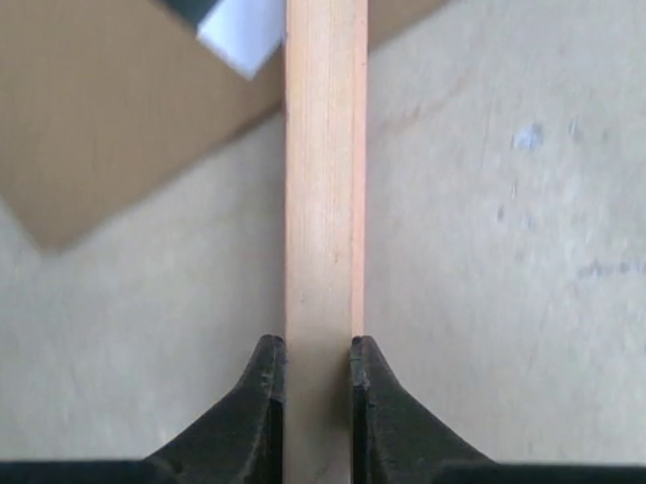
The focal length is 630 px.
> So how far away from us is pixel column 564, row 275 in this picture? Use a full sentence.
Pixel column 564, row 275 appears at a camera distance of 17.3 cm.
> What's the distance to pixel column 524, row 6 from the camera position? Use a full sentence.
The distance from the camera to pixel column 524, row 6 comes out to 16.7 cm.
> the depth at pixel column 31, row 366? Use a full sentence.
By my estimate, pixel column 31, row 366 is 16.2 cm from the camera.
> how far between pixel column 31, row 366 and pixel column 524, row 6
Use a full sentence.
Pixel column 524, row 6 lies at a distance from pixel column 31, row 366 of about 16.0 cm.
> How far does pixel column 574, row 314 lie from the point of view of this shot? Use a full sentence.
The depth of pixel column 574, row 314 is 17.4 cm.
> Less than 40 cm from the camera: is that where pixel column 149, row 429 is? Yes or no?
yes
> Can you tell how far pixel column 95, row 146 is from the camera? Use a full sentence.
Pixel column 95, row 146 appears at a camera distance of 15.9 cm.
